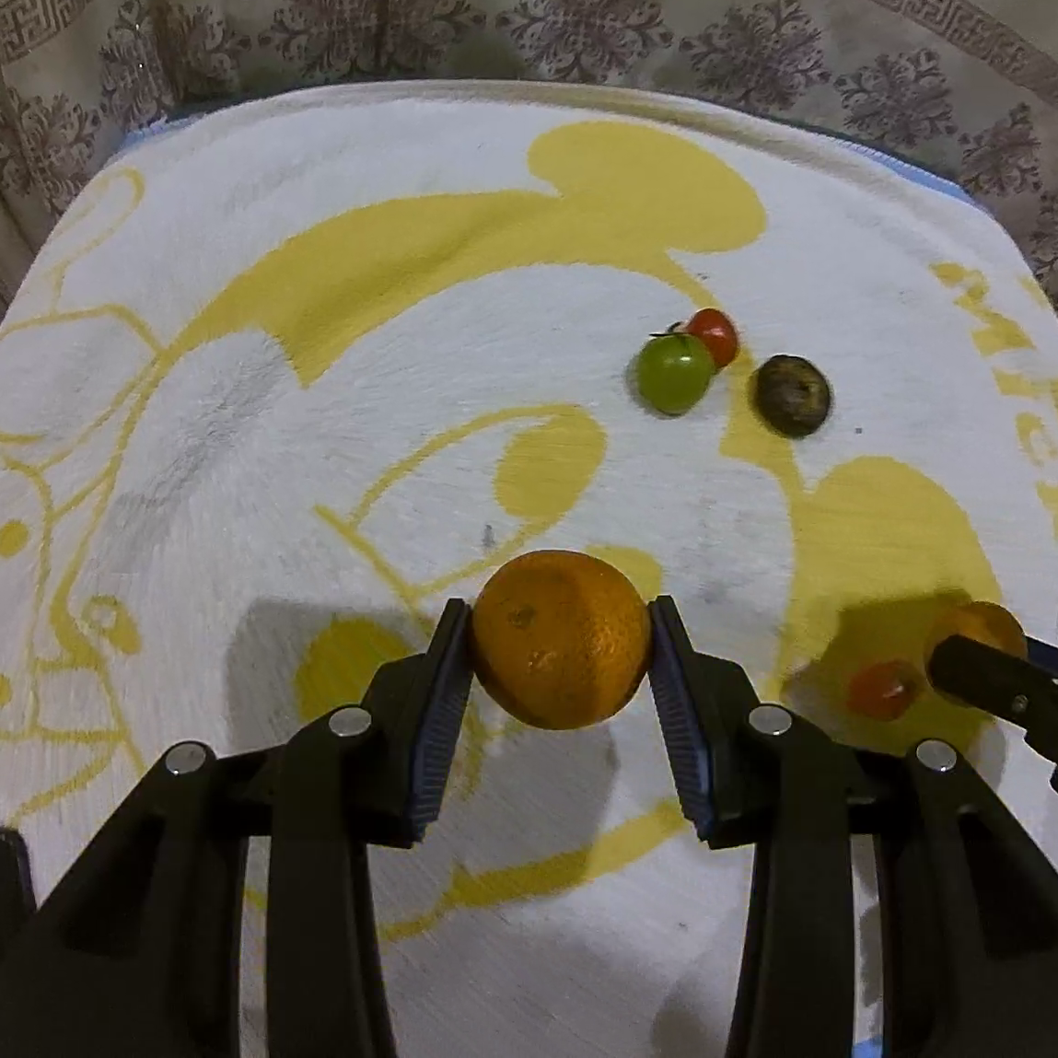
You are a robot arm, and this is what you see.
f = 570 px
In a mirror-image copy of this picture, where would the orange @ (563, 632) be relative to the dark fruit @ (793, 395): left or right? right
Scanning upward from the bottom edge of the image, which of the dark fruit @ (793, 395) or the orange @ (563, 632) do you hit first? the orange
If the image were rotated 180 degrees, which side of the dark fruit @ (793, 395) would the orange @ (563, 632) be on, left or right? right
